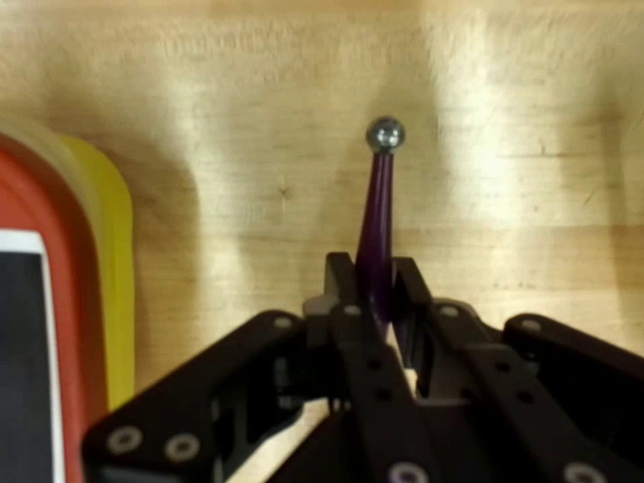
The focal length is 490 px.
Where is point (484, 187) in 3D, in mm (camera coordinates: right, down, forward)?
(61, -20, 190)

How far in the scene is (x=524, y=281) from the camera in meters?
0.20

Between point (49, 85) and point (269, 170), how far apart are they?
0.284 feet

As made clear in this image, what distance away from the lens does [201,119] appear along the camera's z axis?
18.0 cm

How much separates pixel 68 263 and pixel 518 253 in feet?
0.52

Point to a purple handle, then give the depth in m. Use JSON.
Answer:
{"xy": [378, 221], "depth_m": 0.142}

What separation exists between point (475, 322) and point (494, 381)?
0.03 meters

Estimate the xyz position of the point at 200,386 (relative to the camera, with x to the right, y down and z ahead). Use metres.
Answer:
(-0.024, 0.029, 0.096)

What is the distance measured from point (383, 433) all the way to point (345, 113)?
0.13 m

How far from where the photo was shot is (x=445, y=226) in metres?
0.19

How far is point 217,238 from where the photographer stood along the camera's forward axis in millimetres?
189

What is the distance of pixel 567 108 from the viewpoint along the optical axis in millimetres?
186

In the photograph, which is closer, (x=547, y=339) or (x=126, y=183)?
(x=547, y=339)

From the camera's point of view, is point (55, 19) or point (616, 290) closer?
point (55, 19)

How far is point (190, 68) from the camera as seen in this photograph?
0.576 feet

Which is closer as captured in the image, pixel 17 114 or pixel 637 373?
pixel 637 373

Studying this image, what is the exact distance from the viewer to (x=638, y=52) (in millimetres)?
184

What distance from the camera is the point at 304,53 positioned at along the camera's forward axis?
0.18 m
